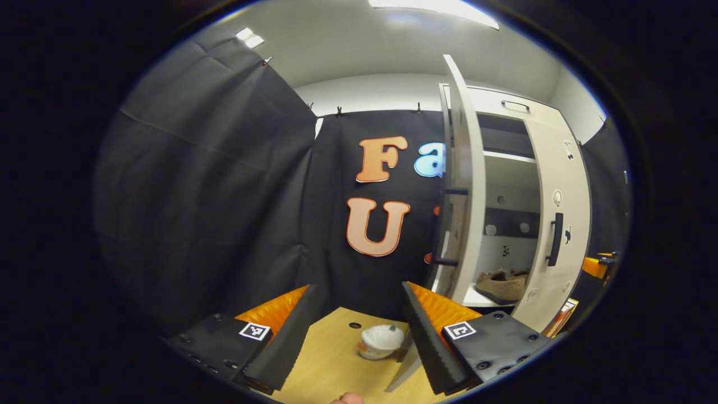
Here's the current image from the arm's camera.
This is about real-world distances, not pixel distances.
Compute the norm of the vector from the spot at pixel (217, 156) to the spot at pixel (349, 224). My estimate is 793 millimetres.
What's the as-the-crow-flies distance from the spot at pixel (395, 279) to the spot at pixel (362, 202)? Just about 532 millimetres.
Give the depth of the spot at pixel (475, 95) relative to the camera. Looks like 425 millimetres.
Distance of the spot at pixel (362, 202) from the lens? Its depth is about 1024 millimetres.
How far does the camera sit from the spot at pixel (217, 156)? About 494 millimetres.
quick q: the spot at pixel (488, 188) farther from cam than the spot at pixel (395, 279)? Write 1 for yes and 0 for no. 0
